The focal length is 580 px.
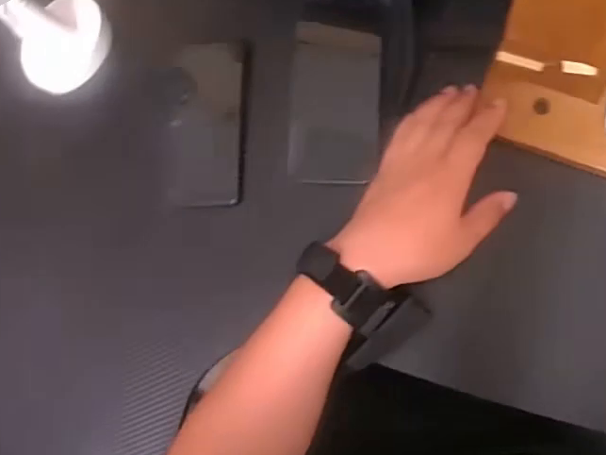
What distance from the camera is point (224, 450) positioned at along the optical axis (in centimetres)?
37.4

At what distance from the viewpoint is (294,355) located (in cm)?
38.1

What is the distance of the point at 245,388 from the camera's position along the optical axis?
384 millimetres

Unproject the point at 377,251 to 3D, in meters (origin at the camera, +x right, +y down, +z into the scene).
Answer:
(0.050, 0.016, 0.389)

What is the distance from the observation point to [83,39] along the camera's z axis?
0.544m

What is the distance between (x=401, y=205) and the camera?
39.8 centimetres

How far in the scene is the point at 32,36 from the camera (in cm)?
55.3

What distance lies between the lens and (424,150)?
421mm

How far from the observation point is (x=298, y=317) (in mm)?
386

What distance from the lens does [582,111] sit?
417mm
